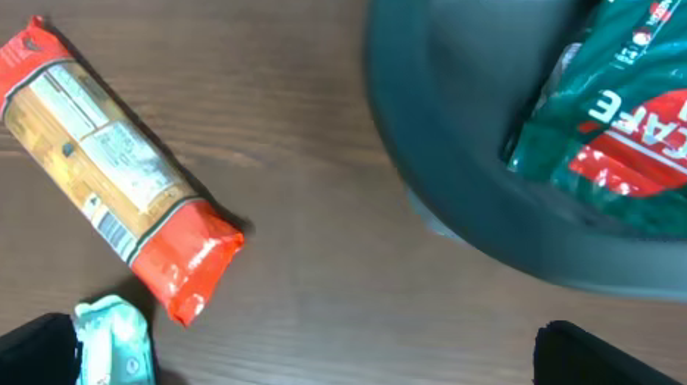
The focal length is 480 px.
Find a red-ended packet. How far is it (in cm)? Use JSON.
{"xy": [161, 225], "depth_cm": 37.2}
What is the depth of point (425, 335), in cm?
38.1
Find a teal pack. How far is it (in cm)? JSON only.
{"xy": [648, 131], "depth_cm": 32.0}
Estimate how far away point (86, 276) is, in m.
0.406
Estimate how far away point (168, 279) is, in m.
0.364
